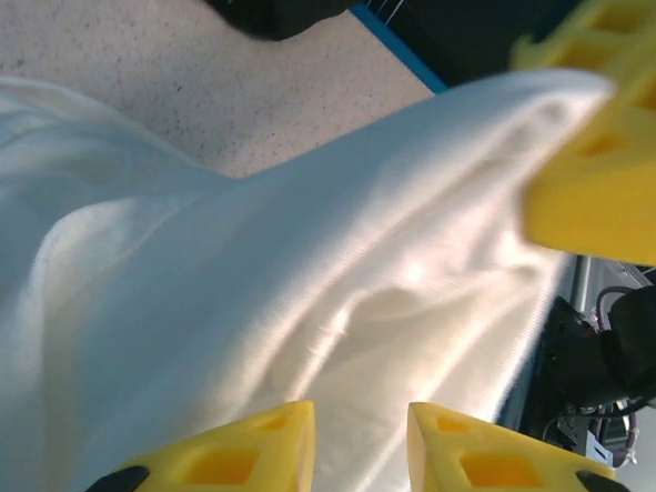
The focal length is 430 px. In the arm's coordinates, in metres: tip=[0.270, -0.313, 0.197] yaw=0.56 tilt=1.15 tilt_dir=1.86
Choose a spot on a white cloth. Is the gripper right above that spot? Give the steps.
White cloth: at (279, 279)
Spot straight below the gripper: (320, 441)
Gap right in the image ≈ -0.026 m
Gap up in the image ≈ 0.022 m
Image right, in the arm's axes = (cos(yaw), sin(yaw)) = (cos(0.56), sin(0.56)) = (0.847, 0.531)
Image up, in the arm's axes = (-sin(yaw), cos(yaw)) = (-0.531, 0.847)
Move = gap right × image right + gap up × image up = -0.026 × (0.847, 0.531) + 0.022 × (-0.531, 0.847) = (-0.034, 0.005) m
Goal = tip + move = (0.270, -0.313) + (-0.034, 0.005) = (0.236, -0.308) m
Distance to move = √((-0.034)² + 0.005²) = 0.034 m
Lined up (within 0.02 m)? 0.034 ≥ 0.02, so no
